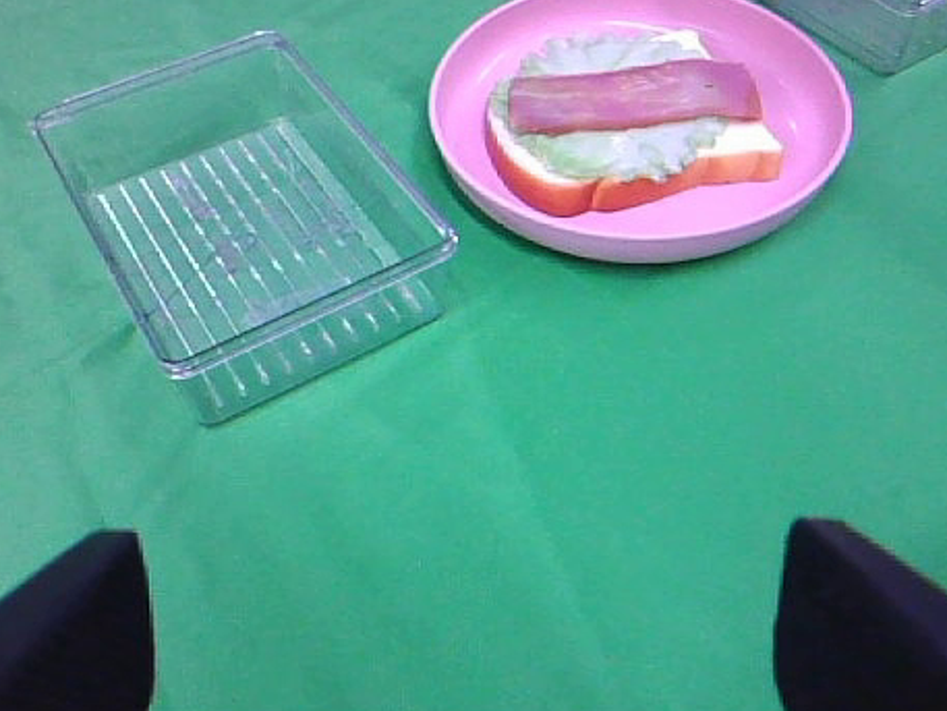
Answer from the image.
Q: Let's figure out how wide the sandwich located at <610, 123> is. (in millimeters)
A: 140
